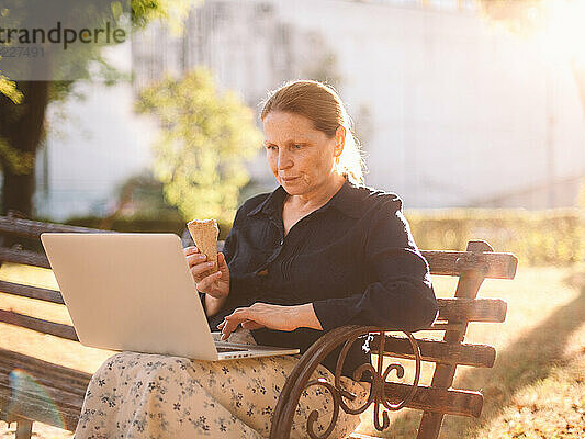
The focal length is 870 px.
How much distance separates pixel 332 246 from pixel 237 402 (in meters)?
0.57

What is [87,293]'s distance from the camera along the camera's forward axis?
7.96 feet

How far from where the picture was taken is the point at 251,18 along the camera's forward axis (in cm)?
2586

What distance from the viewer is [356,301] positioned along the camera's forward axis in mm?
2398

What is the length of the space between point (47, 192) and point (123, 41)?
8.75 metres

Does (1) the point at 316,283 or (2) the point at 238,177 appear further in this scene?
(2) the point at 238,177

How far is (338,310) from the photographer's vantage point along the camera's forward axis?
2390mm

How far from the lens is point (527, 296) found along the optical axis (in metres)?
9.12

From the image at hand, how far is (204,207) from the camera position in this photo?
1630cm

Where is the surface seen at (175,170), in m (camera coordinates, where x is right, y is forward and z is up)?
(-2.22, 16.55, 0.92)

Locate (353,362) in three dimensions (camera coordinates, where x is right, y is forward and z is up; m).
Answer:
(0.19, 2.63, -0.43)

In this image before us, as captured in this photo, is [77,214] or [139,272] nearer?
[139,272]

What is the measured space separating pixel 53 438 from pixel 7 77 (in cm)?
747

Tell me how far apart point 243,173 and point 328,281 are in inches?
581

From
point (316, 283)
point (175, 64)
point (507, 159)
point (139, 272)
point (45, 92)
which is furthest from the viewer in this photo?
point (507, 159)

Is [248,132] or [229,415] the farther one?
[248,132]

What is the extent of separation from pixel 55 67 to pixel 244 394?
1076 centimetres

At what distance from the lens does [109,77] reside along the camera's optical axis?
12790mm

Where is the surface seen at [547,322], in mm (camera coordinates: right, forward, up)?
(2197, 7532, -885)

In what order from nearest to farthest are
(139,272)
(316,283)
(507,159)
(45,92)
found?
(139,272) < (316,283) < (45,92) < (507,159)

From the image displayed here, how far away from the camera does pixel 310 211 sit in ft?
9.16

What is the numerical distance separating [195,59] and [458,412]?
2240 cm

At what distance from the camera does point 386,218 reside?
8.36ft
